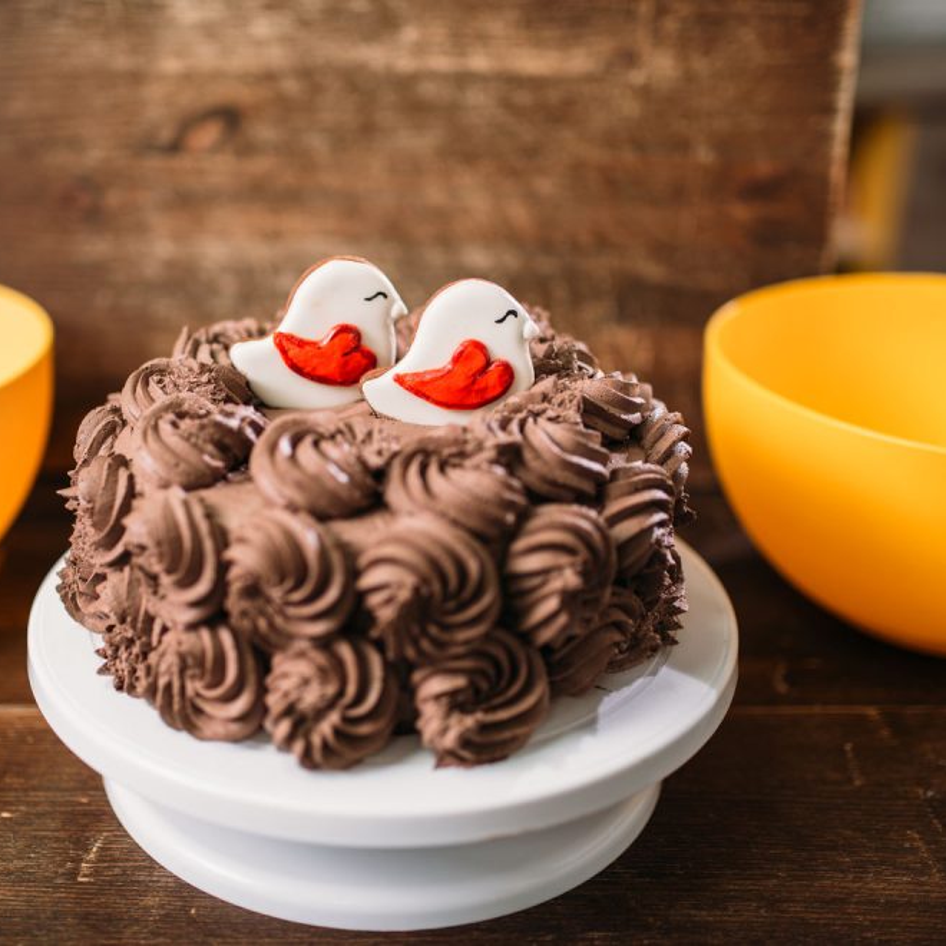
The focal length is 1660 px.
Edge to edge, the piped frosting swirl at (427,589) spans 0.049 m.
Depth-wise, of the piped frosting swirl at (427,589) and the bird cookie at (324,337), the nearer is the piped frosting swirl.
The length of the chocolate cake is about 0.216 m.
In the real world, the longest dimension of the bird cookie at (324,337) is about 0.071 m.
